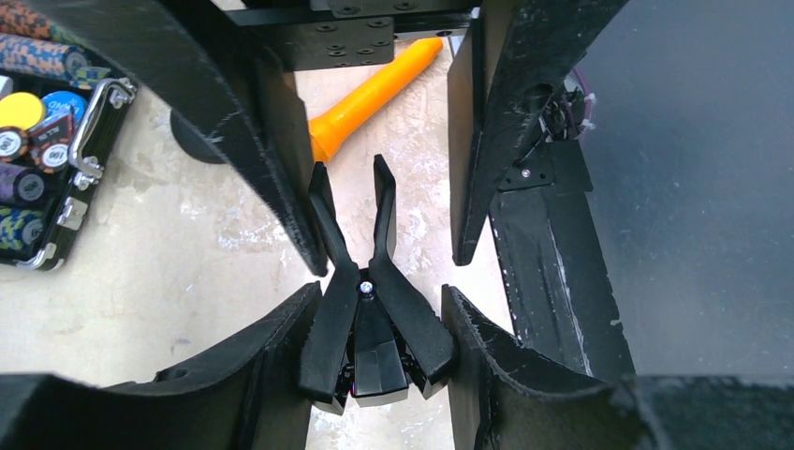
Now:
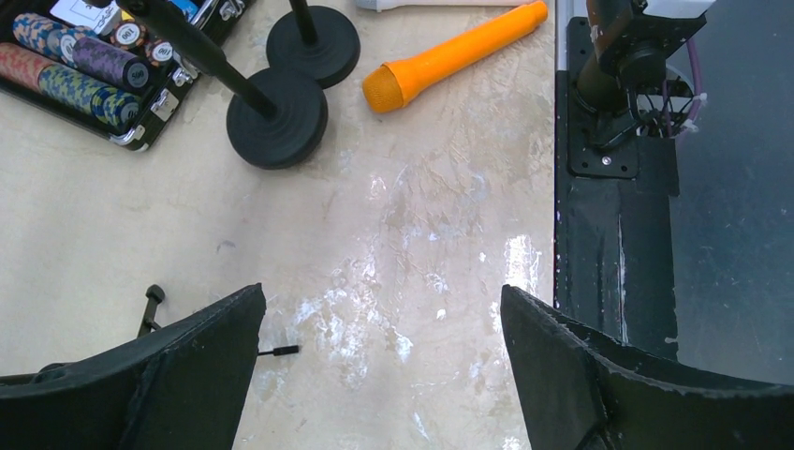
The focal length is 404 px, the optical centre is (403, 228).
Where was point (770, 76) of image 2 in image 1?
[639, 67]
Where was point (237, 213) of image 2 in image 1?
[183, 307]
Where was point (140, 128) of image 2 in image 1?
[51, 246]
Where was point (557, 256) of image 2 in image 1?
[504, 271]
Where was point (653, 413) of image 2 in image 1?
on the gripper
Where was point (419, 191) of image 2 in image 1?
[362, 240]
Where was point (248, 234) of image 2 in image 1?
[201, 326]
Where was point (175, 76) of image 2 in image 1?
[77, 181]
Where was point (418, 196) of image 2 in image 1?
[362, 245]
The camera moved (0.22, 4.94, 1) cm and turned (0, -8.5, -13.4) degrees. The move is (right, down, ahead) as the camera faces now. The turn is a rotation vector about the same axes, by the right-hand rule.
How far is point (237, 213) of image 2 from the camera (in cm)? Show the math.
In image 1: (183, 307)
Lens distortion: small
Corrected for the turn = (183, 307) rotated by (0, 8.5, 13.4) degrees = (244, 259)
Parallax in y = 259 − 213 = 46 px
Pixels from centre = 259 − 228 = 31 px
Depth = (focal length × move down − pixels from centre × move ahead) ÷ parallax = (404 × 4.94 − 31 × 1) ÷ 46 = (1995.76 − 31) ÷ 46 = 1964.76 ÷ 46 = 42.7 cm
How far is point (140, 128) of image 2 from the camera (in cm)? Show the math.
In image 1: (51, 246)
Lens distortion: small
Corrected for the turn = (51, 246) rotated by (0, 8.5, 13.4) degrees = (149, 177)
Parallax in y = 177 − 128 = 49 px
Pixels from centre = 177 − 228 = -51 px
Depth = (focal length × move down − pixels from centre × move ahead) ÷ parallax = (404 × 4.94 − (-51) × 1) ÷ 49 = (1995.76 − (-51)) ÷ 49 = 2046.76 ÷ 49 = 41.8 cm
